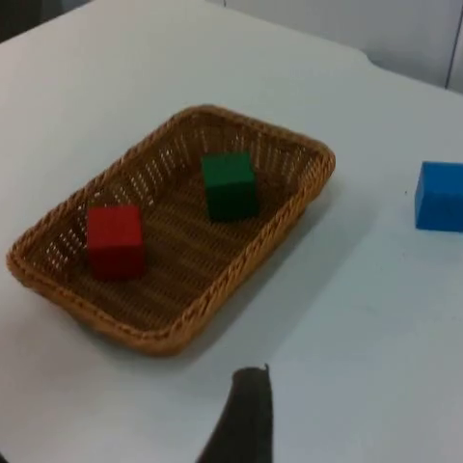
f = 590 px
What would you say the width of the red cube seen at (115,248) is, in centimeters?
About 4.9 cm
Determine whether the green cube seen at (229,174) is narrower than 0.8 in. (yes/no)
No
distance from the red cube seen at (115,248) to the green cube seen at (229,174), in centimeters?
About 13.6 cm
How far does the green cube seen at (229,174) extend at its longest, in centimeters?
About 6.8 cm
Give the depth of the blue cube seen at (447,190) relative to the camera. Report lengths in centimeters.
About 55.4 cm
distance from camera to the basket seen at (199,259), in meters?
About 0.569 m
